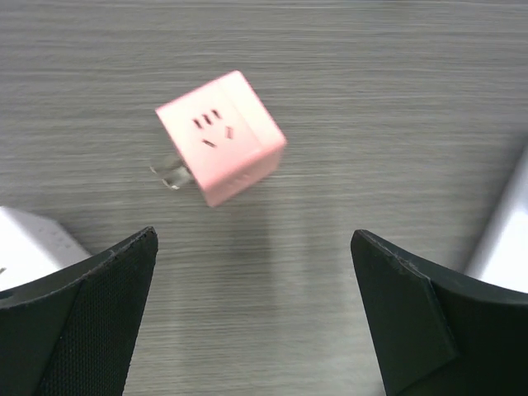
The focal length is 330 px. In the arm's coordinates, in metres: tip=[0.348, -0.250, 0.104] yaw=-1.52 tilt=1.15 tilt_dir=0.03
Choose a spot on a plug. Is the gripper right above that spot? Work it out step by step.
Plug: at (228, 140)
Going straight down, the gripper lands at: (251, 257)
Error right in the picture ≈ -0.017 m
Error up in the picture ≈ 0.063 m
Picture right, in the arm's axes = (cos(yaw), sin(yaw)) = (cos(-1.52), sin(-1.52)) = (0.051, -0.999)
Picture up, in the arm's axes = (-sin(yaw), cos(yaw)) = (0.999, 0.051)
Move = error right × picture right + error up × picture up = -0.017 × (0.051, -0.999) + 0.063 × (0.999, 0.051) = (0.062, 0.020) m
New position = tip + move = (0.348, -0.250) + (0.062, 0.020) = (0.410, -0.230) m
Length of the move = √(0.062² + 0.020²) = 0.065 m
Lined up (within 0.02 m)? 0.065 ≥ 0.02, so no
